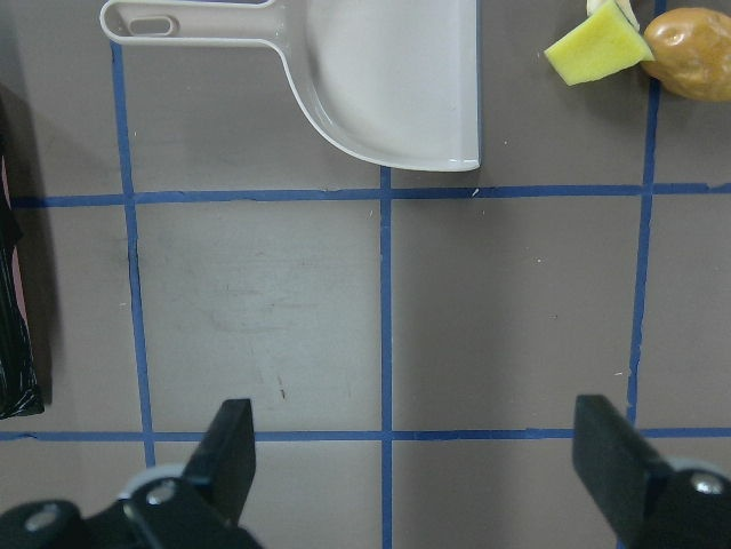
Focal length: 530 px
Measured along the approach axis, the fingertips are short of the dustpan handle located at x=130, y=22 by 268 mm.
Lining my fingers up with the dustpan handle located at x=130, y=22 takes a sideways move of 197 mm to the left.
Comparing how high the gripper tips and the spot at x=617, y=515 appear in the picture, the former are higher.
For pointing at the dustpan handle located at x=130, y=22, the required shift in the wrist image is up.
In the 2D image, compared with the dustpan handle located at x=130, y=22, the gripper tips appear lower.
